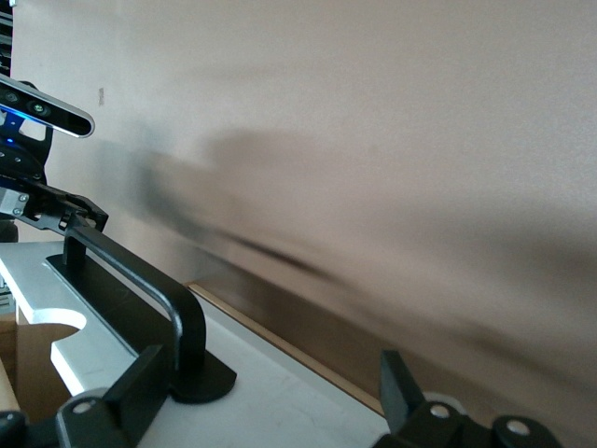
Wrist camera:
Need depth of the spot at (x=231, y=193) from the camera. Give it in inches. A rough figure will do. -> 15 inches
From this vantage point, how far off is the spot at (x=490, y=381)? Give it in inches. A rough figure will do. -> 9 inches
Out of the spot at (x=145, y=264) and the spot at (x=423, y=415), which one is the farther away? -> the spot at (x=145, y=264)
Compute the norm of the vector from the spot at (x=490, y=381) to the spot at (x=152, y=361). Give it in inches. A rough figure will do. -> 8 inches
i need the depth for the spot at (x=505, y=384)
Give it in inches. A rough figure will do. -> 8 inches
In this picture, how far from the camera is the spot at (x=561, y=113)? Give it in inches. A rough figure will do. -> 7 inches
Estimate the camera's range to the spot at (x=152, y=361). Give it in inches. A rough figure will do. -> 5 inches
